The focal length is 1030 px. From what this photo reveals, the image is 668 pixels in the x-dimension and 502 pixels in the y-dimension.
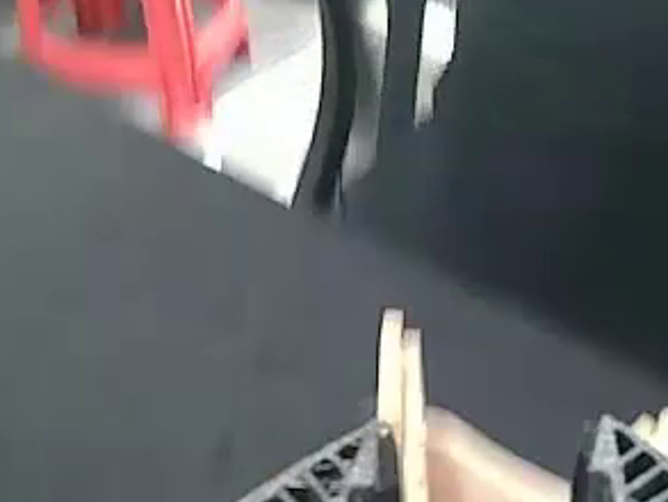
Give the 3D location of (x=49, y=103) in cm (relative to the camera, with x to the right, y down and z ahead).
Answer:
(-15.5, -8.1, 60.1)

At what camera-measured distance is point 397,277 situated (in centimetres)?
49.5

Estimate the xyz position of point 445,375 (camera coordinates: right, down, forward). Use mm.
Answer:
(49, 55, 451)

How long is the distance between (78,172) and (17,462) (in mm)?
179

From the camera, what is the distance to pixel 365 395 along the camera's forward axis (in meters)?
0.447

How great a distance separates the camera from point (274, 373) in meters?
0.458

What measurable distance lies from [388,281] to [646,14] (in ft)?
0.668

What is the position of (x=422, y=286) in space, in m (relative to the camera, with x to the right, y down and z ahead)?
(0.042, 0.017, 0.489)

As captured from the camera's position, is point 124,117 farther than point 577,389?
Yes

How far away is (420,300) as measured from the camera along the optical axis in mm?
483

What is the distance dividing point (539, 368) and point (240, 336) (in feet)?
0.441

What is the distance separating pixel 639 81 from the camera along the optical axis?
1.877 feet

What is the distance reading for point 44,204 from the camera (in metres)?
0.542

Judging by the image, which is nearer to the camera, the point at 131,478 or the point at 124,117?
the point at 131,478

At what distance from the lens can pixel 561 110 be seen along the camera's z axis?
2.043 ft

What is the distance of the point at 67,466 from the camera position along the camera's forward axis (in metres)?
0.428

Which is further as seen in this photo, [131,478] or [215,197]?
[215,197]

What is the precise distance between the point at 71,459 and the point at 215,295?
0.331ft

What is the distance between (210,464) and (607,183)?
33.3 cm

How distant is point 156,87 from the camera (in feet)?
4.776
